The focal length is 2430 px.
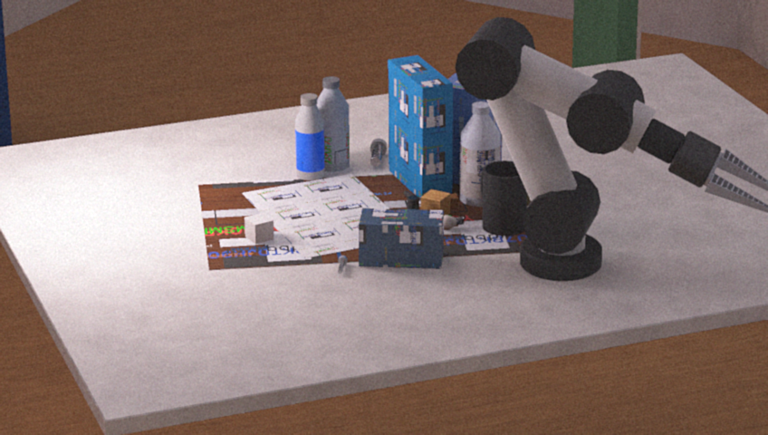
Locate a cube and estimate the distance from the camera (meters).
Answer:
(436, 201), 4.173 meters

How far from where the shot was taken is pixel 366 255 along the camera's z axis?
13.152ft

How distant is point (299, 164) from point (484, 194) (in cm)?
39.8

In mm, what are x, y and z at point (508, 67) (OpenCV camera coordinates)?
(197, -237, 3849)

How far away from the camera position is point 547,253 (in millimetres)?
3980

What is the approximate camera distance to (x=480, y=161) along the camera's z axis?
4205mm

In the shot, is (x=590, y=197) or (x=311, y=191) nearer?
(x=590, y=197)

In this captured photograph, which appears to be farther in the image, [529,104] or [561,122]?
[561,122]

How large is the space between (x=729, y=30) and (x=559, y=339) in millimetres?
3528

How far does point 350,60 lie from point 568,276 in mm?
3201

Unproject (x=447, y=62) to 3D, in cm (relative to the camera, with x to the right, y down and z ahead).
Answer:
(18.6, -45.1, 706.6)

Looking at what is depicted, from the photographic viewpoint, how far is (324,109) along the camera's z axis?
14.246 ft

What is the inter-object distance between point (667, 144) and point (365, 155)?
774 millimetres

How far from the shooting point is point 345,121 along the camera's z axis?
14.306 ft

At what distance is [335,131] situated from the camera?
435.6 cm

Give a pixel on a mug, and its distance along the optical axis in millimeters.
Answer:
(503, 198), 4099 millimeters

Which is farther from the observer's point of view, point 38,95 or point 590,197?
point 38,95

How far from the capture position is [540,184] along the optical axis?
3931 millimetres

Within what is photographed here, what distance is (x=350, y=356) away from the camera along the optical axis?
3726 mm
